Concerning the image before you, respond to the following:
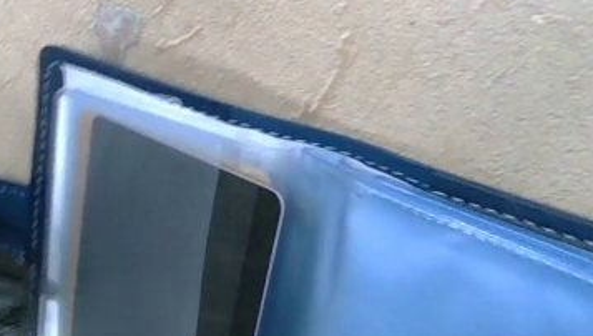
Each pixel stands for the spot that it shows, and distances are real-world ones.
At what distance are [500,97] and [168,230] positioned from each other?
0.231 ft

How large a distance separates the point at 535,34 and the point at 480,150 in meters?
0.019

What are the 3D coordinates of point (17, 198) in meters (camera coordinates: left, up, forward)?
(0.072, -0.008, 0.180)

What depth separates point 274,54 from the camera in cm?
14.4

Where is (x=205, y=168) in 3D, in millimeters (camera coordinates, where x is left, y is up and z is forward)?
(19, 0, 144)

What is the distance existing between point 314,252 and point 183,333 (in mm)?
36

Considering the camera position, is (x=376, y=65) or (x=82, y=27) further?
(x=82, y=27)

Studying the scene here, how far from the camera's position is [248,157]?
141 millimetres

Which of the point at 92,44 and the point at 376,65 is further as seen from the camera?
the point at 92,44

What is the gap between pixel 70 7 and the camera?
0.177 meters

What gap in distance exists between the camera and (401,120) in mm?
131

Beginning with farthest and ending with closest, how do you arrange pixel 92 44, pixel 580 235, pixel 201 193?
pixel 92 44 > pixel 201 193 > pixel 580 235

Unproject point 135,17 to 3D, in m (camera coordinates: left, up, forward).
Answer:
(0.037, 0.034, 0.165)

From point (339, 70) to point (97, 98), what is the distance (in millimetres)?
58

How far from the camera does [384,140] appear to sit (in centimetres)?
13.3

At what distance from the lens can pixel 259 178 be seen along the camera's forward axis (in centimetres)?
14.0

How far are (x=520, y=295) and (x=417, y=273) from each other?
17 mm

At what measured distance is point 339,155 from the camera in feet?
0.440

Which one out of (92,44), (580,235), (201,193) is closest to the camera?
(580,235)

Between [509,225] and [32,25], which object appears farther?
[32,25]

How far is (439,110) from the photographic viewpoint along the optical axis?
126mm

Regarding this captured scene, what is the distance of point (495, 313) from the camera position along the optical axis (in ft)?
0.386

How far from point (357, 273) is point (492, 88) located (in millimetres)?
39
